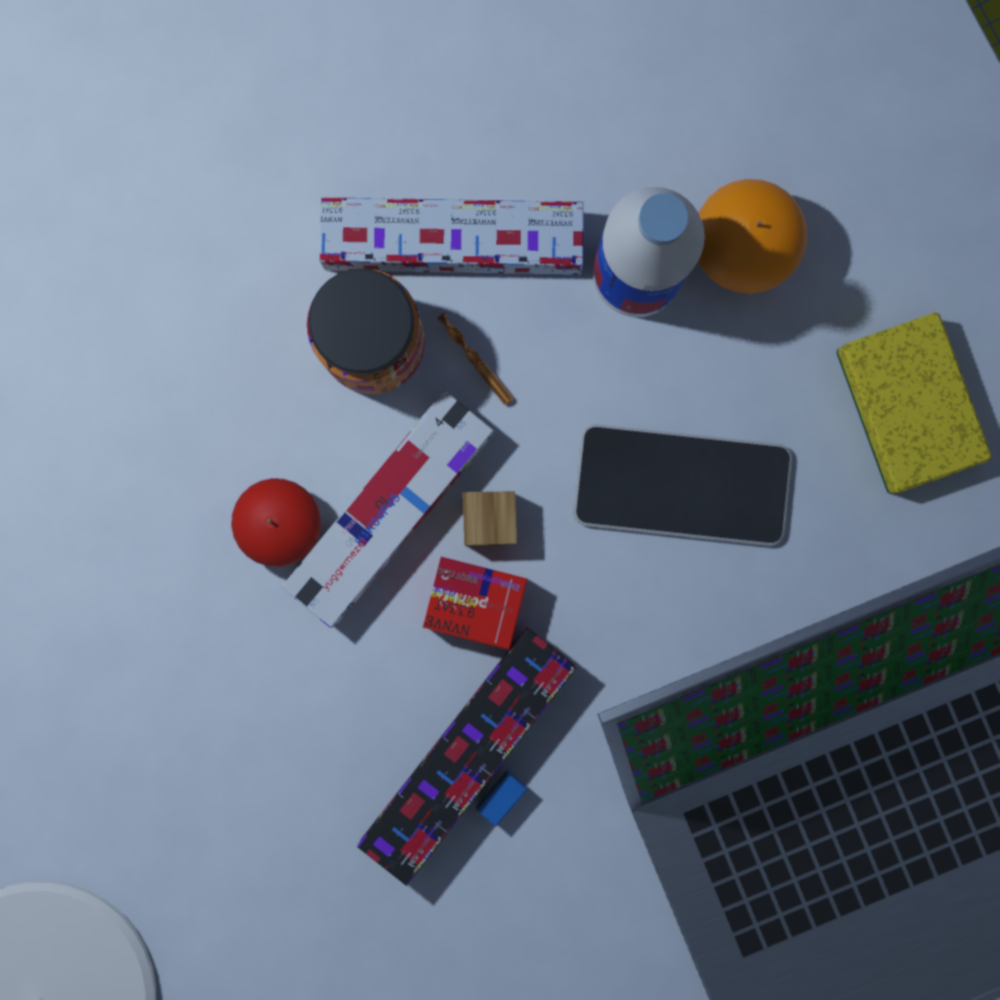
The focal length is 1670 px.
How far does point (442,680) lie from the point of view of this shot? In metres, please. Just the number.
1.216
What's the z-distance of point (943,950) from the camera? In metres, please. Just the number.
1.197
What's the as-the-crow-flies distance from the box at pixel (451,235) to the block at pixel (501,798)? In metres, please. Just the number.
0.403
